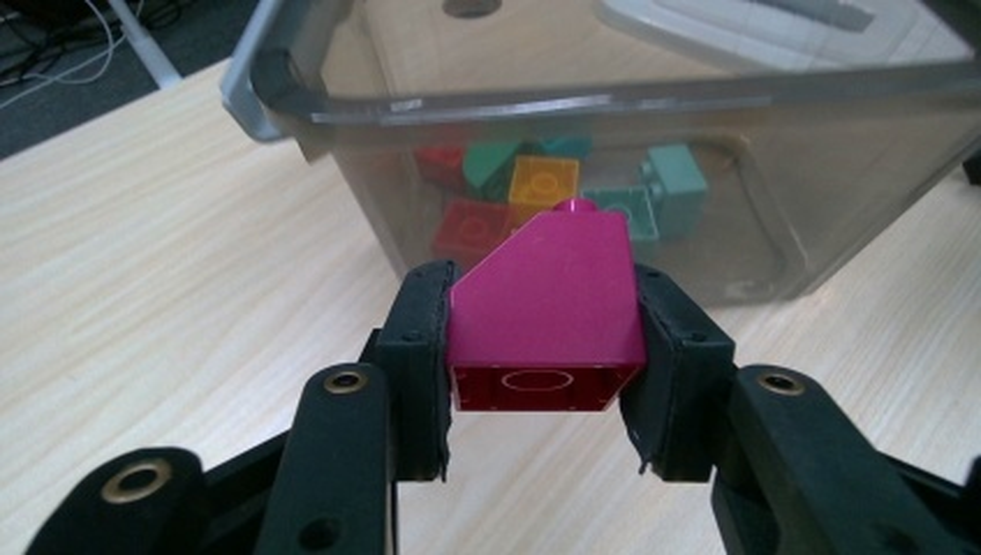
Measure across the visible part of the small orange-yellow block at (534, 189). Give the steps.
Actual span ≈ 2.0 cm
Edge pixels: (510, 189), (577, 189)
Apparent span = 577 - 510 = 67 px
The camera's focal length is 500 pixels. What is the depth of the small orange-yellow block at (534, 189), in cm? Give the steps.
Distance = focal length × actual span / apparent span = 500 × 2.0 / 67 = 14.9 cm
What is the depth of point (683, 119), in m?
0.12
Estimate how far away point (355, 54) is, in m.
0.20
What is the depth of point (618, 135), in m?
0.12
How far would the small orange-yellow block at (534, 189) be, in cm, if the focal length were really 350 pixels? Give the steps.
Distance = focal length × actual span / apparent span = 350 × 2.0 / 67 = 10.4 cm
